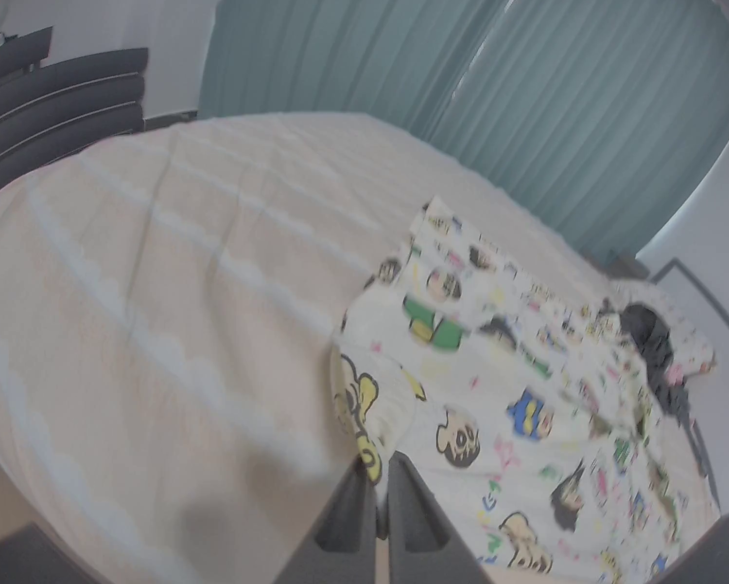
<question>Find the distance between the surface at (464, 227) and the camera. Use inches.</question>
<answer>14.8 inches</answer>
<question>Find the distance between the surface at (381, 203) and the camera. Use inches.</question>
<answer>13.2 inches</answer>
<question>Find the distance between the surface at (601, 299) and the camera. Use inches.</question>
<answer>24.4 inches</answer>
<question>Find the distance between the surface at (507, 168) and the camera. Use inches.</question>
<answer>49.0 inches</answer>
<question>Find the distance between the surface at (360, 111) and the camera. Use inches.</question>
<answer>50.8 inches</answer>
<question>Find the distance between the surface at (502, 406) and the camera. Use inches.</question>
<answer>5.7 inches</answer>
